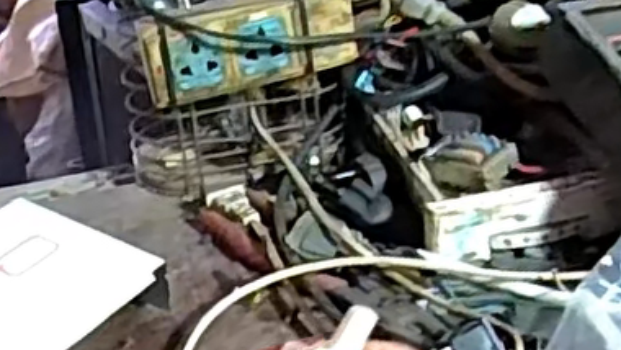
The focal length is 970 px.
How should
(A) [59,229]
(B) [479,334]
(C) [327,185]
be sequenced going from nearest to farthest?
1. (B) [479,334]
2. (A) [59,229]
3. (C) [327,185]

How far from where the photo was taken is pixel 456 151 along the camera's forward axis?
61.6cm

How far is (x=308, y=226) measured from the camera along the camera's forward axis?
2.003 ft

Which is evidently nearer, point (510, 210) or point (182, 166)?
point (510, 210)

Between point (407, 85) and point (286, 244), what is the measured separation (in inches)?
6.22

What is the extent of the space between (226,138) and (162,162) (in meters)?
0.056

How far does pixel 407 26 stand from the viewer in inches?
28.12

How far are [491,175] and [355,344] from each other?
319mm

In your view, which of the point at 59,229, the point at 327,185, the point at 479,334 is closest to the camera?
the point at 479,334

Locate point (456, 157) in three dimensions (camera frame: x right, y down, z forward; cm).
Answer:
(8.9, -1.1, 61.4)

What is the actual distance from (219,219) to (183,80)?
0.311 ft

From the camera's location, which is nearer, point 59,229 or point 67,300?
point 67,300

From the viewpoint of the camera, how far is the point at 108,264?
543mm

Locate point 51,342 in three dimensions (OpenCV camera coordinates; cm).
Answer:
(-13.4, 8.7, 49.5)

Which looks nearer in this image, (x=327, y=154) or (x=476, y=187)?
(x=476, y=187)

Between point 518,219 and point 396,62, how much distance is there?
6.52 inches

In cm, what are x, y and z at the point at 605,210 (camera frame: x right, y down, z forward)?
(17.7, 2.1, 61.4)

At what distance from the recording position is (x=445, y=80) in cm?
67.0

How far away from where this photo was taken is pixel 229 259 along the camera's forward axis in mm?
615

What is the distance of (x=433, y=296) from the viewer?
1.819ft

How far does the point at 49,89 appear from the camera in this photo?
1758 millimetres

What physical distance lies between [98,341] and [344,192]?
0.190m

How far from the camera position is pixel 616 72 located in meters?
0.557
